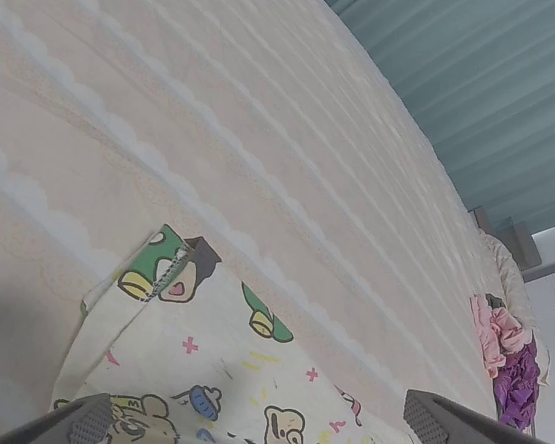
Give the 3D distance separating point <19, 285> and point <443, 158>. 184.4 cm
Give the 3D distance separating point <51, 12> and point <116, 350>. 24.4 cm
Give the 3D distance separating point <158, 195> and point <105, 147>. 4.4 cm
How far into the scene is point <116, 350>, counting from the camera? 11.6 cm
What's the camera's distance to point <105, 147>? 17.1 cm
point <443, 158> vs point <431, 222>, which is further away point <443, 158>
